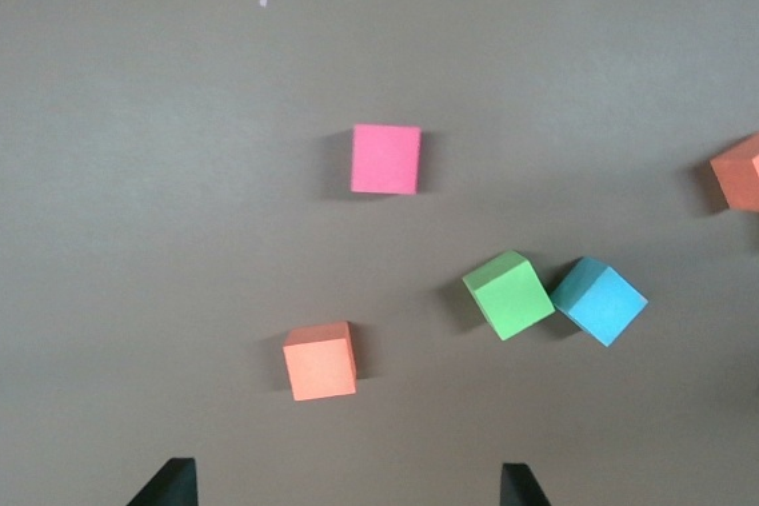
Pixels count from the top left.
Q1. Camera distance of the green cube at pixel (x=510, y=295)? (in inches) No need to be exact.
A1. approx. 20 in

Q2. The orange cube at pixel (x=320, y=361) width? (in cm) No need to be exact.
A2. approx. 7 cm

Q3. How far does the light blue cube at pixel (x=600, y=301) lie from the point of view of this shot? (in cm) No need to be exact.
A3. approx. 51 cm

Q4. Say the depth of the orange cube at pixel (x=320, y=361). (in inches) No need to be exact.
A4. approx. 20 in

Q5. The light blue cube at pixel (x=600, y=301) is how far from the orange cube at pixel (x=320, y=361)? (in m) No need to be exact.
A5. approx. 0.28 m

